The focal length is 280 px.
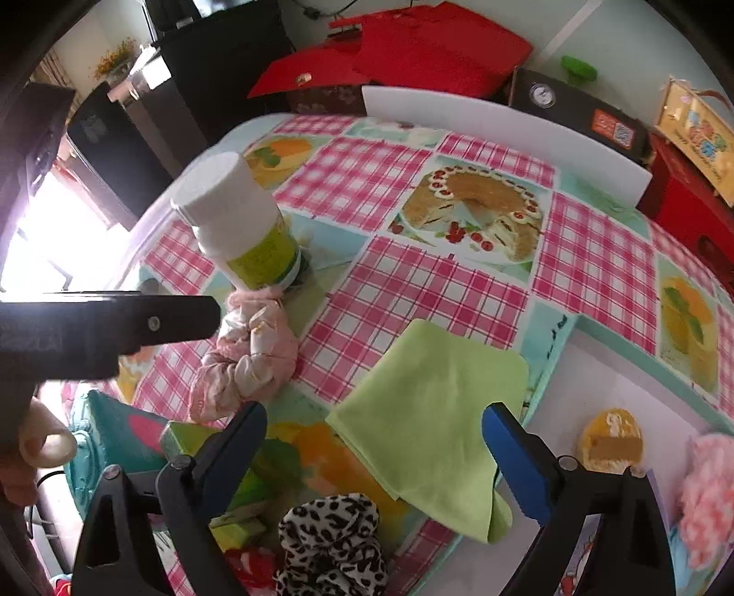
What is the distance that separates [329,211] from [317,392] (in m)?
0.154

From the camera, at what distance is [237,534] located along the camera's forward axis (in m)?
0.114

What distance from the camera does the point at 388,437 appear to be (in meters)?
0.143

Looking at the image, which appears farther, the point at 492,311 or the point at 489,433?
the point at 492,311

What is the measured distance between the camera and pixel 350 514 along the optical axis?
0.106 m

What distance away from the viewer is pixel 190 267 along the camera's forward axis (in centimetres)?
23.2

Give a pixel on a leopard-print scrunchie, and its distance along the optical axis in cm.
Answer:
(330,545), 9.9 cm

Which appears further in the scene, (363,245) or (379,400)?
(363,245)

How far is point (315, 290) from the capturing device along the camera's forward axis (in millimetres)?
199

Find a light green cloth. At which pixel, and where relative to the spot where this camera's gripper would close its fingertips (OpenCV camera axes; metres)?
[436, 417], offset (0.034, 0.015, 0.017)

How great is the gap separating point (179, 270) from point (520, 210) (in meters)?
0.324

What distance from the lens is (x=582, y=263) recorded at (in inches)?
6.73

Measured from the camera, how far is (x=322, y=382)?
0.551ft

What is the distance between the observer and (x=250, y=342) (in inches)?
6.53

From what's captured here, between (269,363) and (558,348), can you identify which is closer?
(558,348)

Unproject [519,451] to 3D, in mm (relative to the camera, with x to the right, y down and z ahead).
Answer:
(48, 42, 76)

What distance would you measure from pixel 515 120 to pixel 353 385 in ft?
1.101

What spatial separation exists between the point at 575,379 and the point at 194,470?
7.54 inches

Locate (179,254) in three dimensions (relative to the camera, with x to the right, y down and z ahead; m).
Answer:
(-0.204, -0.073, 0.242)

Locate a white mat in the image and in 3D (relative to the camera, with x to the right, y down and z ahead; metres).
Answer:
(596,390), at (0.140, 0.042, 0.131)
